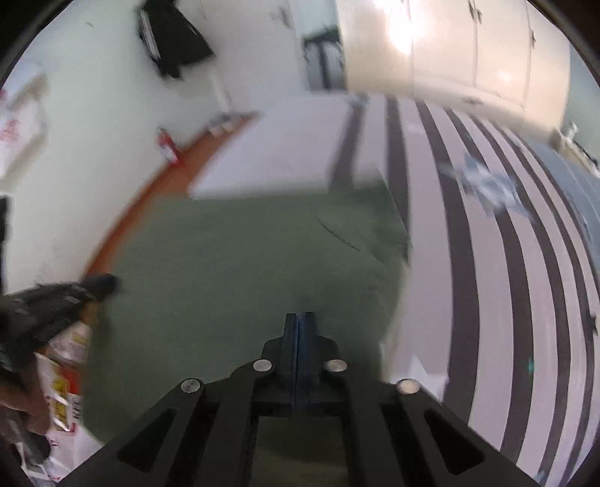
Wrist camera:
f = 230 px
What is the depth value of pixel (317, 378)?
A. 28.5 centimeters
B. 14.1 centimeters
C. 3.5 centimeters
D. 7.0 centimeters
D. 7.0 centimeters
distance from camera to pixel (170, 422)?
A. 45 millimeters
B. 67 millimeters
A. 45 millimeters
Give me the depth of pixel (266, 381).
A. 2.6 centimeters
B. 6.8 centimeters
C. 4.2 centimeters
B. 6.8 centimeters
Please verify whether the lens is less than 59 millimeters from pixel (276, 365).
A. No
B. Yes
A. No
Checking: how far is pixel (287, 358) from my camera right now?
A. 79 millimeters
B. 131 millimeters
A. 79 millimeters
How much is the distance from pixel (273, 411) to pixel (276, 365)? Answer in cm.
1.7 centimeters.
